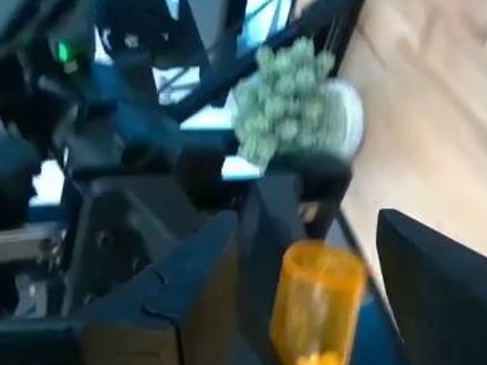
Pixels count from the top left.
Q: If the arm drove the camera straight at either of the translucent orange bottle at (323, 274) or the potted plant at the same speed, which would leave more time to stop before impact?
A: The potted plant
Q: Compared with the translucent orange bottle at (323, 274), does the potted plant have more room between it and the photo's bottom edge?
A: Yes
Q: If the image is covered over from the bottom upward, is the potted plant hidden before the translucent orange bottle at (323, 274)?
A: No
